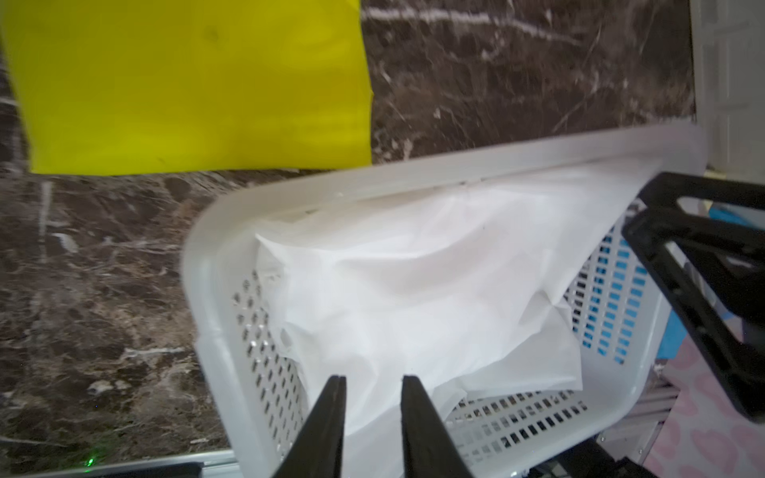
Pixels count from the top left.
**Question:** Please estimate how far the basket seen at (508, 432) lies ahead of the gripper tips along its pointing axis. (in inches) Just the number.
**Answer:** 3.7

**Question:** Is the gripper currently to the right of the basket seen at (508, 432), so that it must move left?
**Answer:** no

